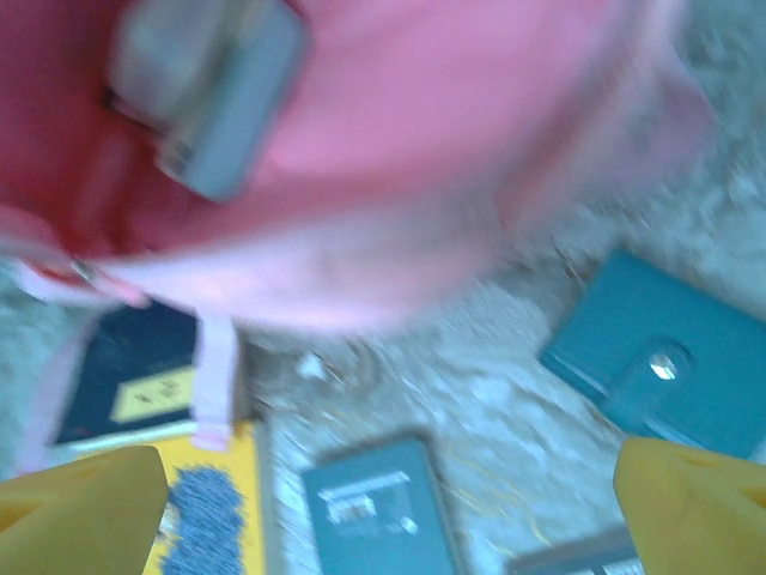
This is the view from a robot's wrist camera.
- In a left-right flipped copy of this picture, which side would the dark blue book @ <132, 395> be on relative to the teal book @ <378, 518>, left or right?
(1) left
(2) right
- 2
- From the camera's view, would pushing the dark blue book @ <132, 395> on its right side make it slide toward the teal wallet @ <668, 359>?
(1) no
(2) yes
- 1
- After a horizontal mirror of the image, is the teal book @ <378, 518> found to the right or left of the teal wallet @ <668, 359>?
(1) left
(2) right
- 2
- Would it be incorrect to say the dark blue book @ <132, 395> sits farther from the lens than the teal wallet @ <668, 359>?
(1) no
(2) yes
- 1
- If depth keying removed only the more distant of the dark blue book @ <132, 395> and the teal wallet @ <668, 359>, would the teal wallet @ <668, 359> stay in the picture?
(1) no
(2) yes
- 2
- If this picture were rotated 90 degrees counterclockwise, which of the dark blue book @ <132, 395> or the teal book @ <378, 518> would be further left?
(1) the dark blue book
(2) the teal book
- 1
